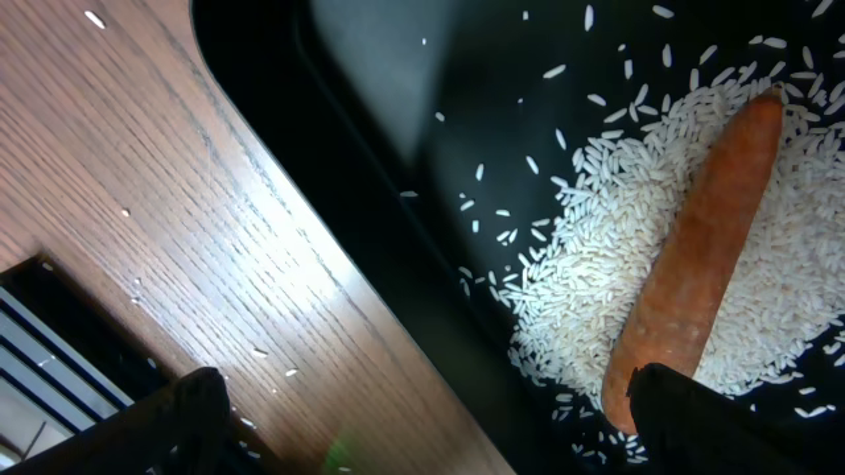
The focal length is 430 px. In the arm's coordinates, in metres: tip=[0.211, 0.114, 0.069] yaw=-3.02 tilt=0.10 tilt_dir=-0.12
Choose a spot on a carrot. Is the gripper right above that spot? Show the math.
Carrot: pixel (676, 308)
Where the gripper would land: (443, 241)
Error right in the image ≈ 0.080 m
Error up in the image ≈ -0.009 m
Image right, in the arm's axes = (cos(yaw), sin(yaw)) = (cos(-3.02), sin(-3.02)) = (-0.993, -0.121)
Image up, in the arm's axes = (-sin(yaw), cos(yaw)) = (0.121, -0.993)
Move = error right × image right + error up × image up = 0.080 × (-0.993, -0.121) + (-0.009) × (0.121, -0.993) = (-0.081, -0.001) m
New position = tip + move = (0.211, 0.114) + (-0.081, -0.001) = (0.130, 0.113) m
Distance to move = √((-0.081)² + (-0.001)²) = 0.081 m
Lined up (within 0.02 m)? 0.081 ≥ 0.02, so no
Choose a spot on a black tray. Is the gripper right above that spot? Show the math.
Black tray: pixel (333, 78)
Where the gripper would land: (443, 241)
Error right in the image ≈ -0.039 m
Error up in the image ≈ 0.059 m
Image right, in the arm's axes = (cos(yaw), sin(yaw)) = (cos(-3.02), sin(-3.02)) = (-0.993, -0.121)
Image up, in the arm's axes = (-sin(yaw), cos(yaw)) = (0.121, -0.993)
Move = error right × image right + error up × image up = -0.039 × (-0.993, -0.121) + 0.059 × (0.121, -0.993) = (0.046, -0.054) m
New position = tip + move = (0.211, 0.114) + (0.046, -0.054) = (0.257, 0.060) m
Distance to move = √(0.046² + (-0.054)²) = 0.071 m
Lined up (within 0.02 m)? 0.071 ≥ 0.02, so no
